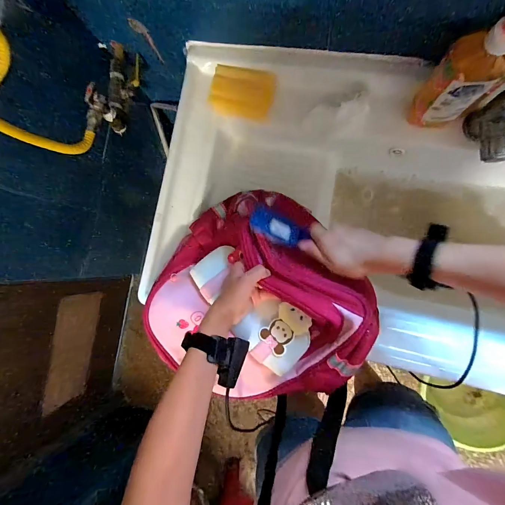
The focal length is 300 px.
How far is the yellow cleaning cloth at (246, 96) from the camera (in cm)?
55.5
